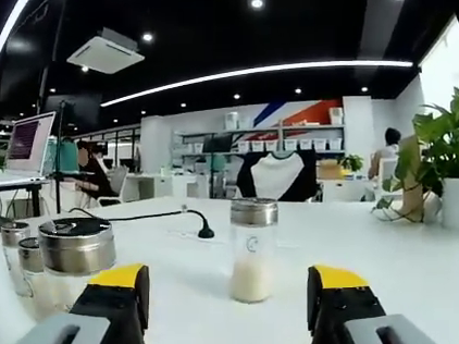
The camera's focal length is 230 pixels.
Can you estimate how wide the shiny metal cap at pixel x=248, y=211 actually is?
It's about 0.029 metres across.
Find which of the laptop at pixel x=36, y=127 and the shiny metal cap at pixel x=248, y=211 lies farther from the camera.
The laptop sits farther back.
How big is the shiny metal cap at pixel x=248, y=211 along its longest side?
It comes to about 0.051 metres.
